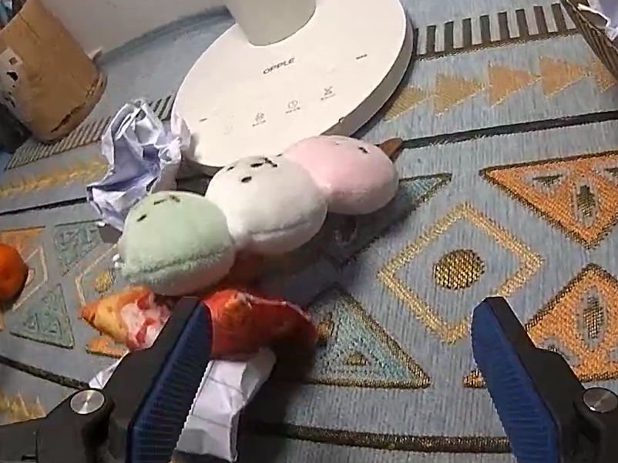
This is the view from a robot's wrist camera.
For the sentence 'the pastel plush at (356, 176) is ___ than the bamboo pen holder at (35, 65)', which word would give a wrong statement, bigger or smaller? bigger
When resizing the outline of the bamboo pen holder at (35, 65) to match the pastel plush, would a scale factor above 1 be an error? yes
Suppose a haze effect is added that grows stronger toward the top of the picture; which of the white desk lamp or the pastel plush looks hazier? the white desk lamp
